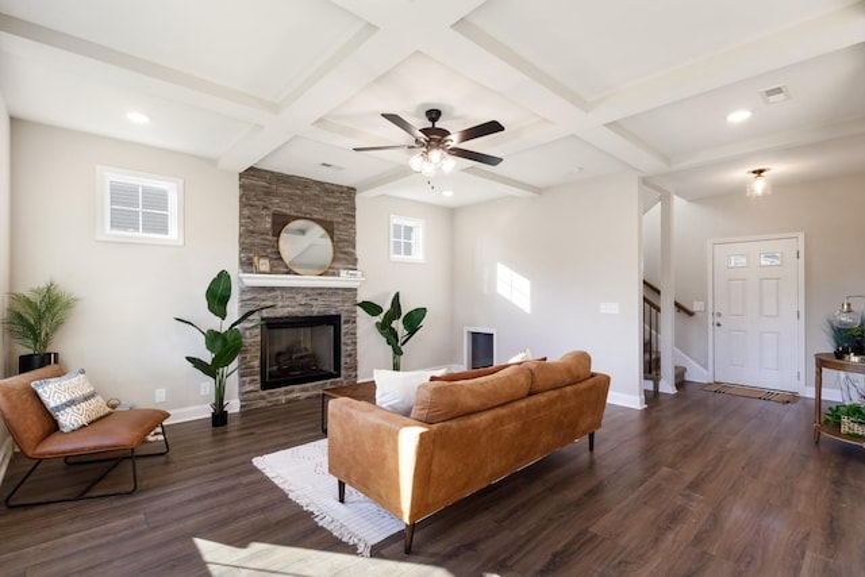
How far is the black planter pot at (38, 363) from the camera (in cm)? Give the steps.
Opposite edges: (17, 364), (58, 359)
True size ≈ 32.7 cm
Size in the image = √((58 − 17)² + (364 − 359)²) = 41 px
Focal length ≈ 410 px
Distance from the camera = focal length × true size / size in the image = 410 × 32.7 / 41 = 327.0 cm
